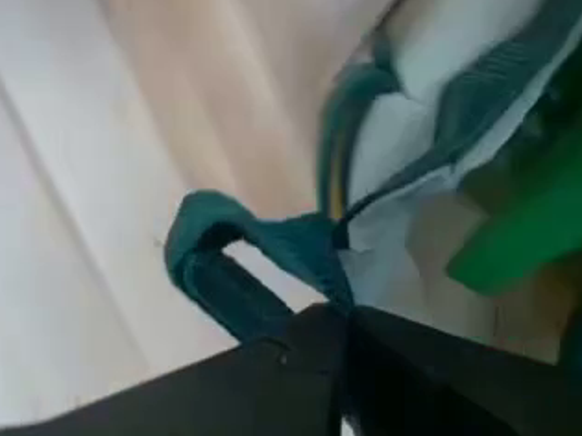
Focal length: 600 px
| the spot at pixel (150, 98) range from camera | 215 mm. |
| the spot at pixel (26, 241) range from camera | 221 mm. |
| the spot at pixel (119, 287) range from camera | 221 mm. |
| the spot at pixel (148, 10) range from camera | 212 mm. |
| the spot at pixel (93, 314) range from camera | 222 mm. |
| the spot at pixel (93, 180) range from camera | 218 mm. |
